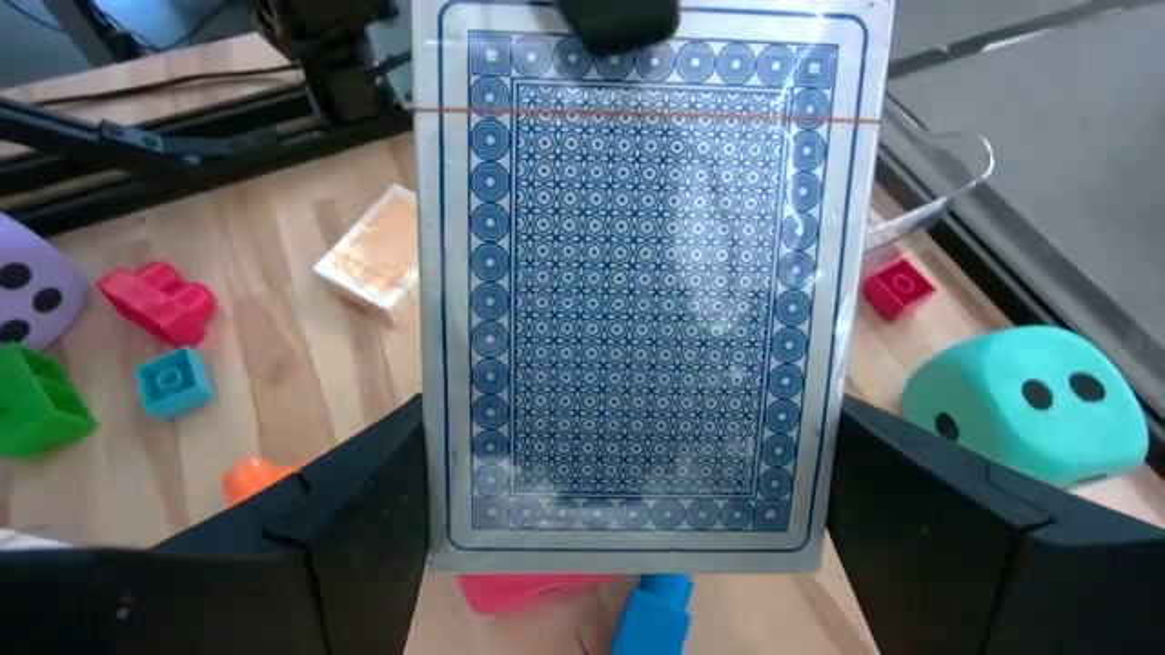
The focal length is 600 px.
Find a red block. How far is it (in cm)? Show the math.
Pixel: (168, 302)
Edge pixels: (114, 271), (204, 326)
Size in pixels = √((204 − 114)² + (326 − 271)²) = 105 px
Actual size ≈ 6.7 cm
Depth = focal length × actual size ÷ size in pixels = 600 × 6.7 ÷ 105 = 38.3 cm
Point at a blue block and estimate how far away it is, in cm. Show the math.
Pixel: (175, 390)
Edge pixels: (162, 357), (185, 412)
Size in pixels = √((185 − 162)² + (412 − 357)²) = 60 px
Actual size ≈ 3.7 cm
Depth = focal length × actual size ÷ size in pixels = 600 × 3.7 ÷ 60 = 37.0 cm
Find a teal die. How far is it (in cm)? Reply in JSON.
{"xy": [1022, 393], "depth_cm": 29.9}
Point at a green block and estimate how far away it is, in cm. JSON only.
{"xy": [46, 419], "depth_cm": 33.0}
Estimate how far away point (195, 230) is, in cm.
43.7
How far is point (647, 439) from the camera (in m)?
0.09
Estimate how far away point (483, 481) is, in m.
0.09
